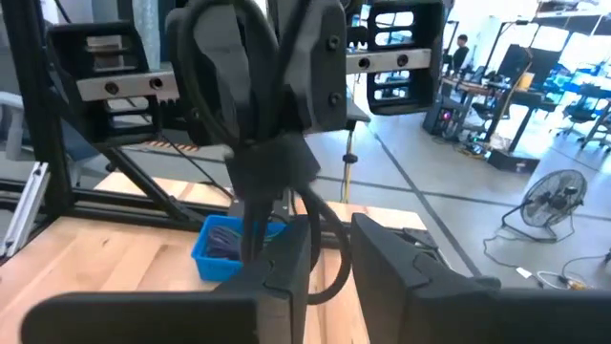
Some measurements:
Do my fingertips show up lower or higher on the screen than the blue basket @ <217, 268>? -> higher
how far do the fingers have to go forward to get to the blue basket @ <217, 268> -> about 11.6 inches
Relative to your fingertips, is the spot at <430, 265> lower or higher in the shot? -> lower
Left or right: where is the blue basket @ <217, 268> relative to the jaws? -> left
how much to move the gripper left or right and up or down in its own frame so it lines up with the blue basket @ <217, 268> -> left: 5.6 inches, then down: 9.6 inches
